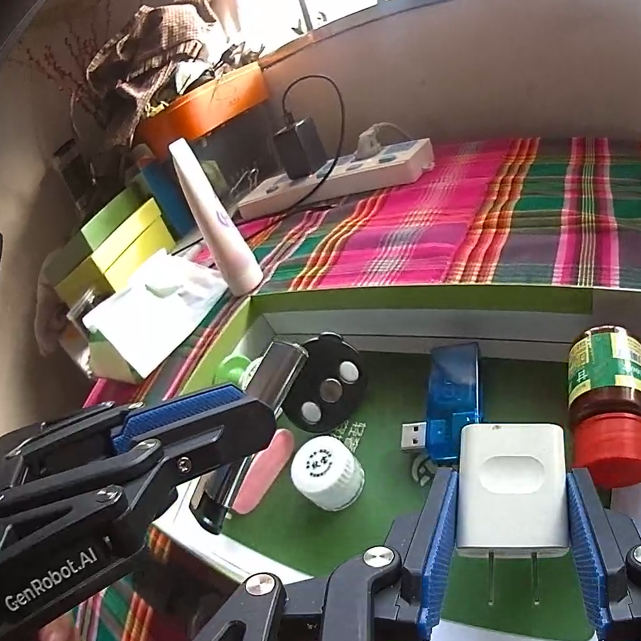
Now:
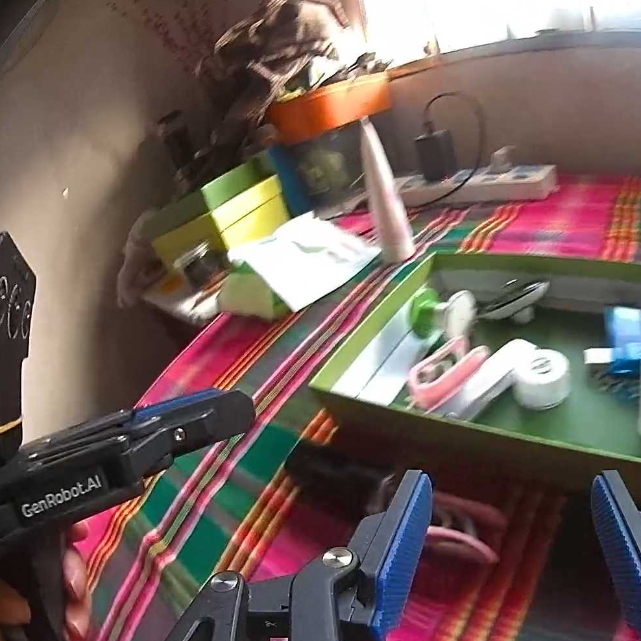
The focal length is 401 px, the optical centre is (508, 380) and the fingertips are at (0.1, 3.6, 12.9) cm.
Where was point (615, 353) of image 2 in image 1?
[436, 429]
